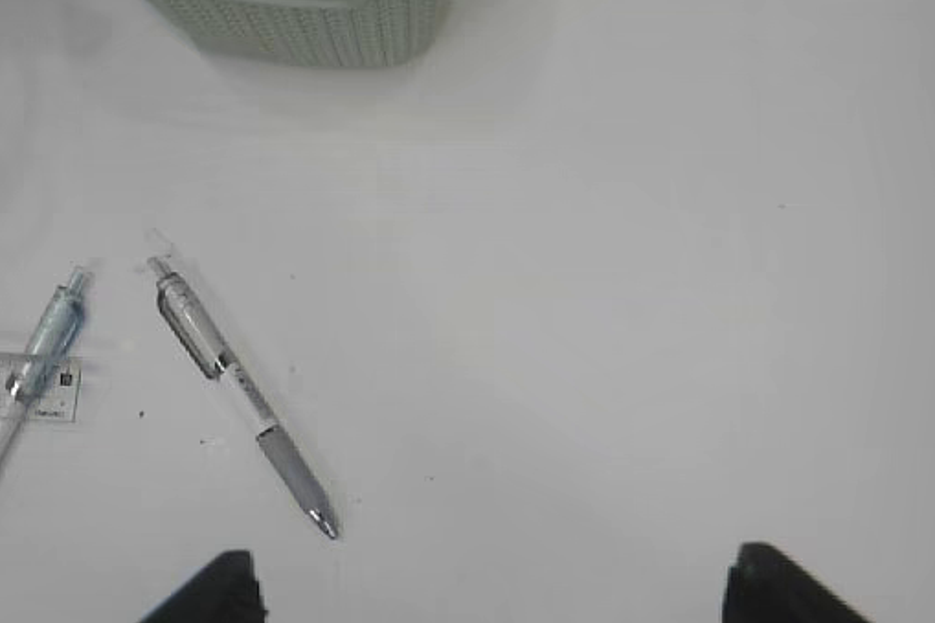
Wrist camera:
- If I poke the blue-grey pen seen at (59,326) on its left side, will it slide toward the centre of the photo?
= yes
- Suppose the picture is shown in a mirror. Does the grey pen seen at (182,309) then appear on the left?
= no
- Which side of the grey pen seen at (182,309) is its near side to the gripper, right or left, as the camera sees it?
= right
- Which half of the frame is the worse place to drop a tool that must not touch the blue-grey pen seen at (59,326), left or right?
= left
